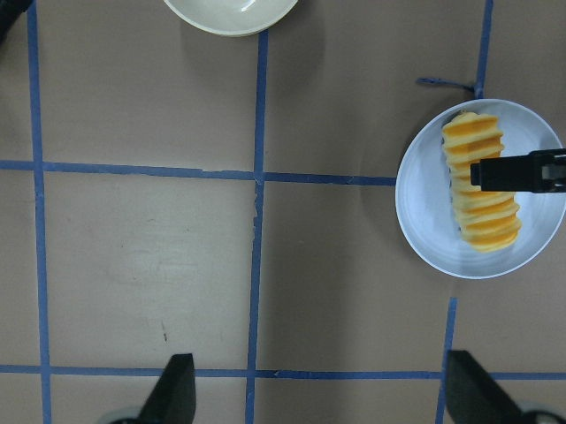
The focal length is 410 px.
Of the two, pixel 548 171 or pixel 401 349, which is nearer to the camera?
pixel 548 171

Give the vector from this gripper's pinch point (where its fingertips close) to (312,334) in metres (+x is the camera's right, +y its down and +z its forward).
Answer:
(0.020, 0.088, 0.334)

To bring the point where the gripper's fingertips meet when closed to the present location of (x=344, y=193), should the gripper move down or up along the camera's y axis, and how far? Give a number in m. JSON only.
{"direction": "up", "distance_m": 0.081}

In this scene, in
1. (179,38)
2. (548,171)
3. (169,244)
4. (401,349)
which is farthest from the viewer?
(401,349)

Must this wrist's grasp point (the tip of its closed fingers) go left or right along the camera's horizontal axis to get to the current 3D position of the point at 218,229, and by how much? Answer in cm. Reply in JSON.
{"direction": "left", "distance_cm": 8.8}

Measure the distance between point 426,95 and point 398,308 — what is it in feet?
0.82

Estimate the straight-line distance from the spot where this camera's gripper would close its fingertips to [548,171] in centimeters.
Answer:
25.7

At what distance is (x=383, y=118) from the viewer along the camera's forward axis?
0.46 m

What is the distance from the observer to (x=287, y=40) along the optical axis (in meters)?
0.44

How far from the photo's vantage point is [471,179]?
16.51 inches

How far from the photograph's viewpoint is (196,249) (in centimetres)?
47.0

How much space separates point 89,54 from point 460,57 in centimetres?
40.2

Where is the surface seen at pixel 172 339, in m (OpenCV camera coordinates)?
(-0.133, 0.149, 0.485)

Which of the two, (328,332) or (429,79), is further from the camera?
(328,332)

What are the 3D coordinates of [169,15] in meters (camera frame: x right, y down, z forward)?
(-0.122, -0.208, 0.430)

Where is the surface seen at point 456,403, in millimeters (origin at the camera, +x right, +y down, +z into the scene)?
(57, 63, 135)

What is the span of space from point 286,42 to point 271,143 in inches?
4.27

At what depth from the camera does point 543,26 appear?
45.6 cm

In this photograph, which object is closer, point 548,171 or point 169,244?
point 548,171

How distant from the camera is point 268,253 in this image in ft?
1.56

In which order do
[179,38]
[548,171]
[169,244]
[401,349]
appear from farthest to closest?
[401,349]
[169,244]
[179,38]
[548,171]

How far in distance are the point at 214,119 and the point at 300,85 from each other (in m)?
0.10

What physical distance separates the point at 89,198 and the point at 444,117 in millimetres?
397

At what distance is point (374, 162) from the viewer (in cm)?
46.9

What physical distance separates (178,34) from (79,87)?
119 millimetres

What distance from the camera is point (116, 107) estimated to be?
44.1 cm

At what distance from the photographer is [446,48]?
0.45 metres
